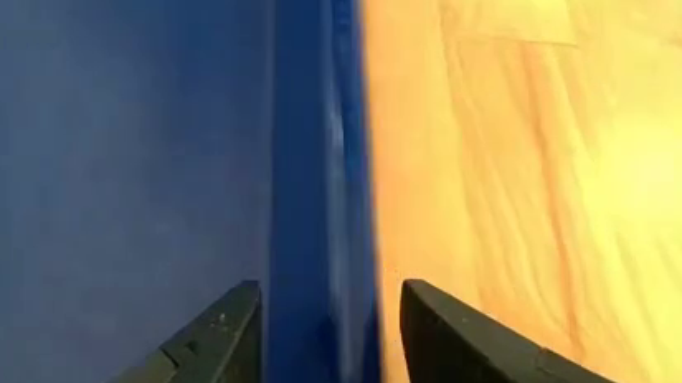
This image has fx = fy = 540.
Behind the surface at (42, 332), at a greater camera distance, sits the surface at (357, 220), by 2.8cm.
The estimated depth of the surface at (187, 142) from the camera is 13.5cm.
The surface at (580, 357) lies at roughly 13.5cm from the camera.
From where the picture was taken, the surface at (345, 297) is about 12.5cm away.
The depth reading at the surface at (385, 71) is 16.0cm.
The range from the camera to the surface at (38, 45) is 13.7cm.
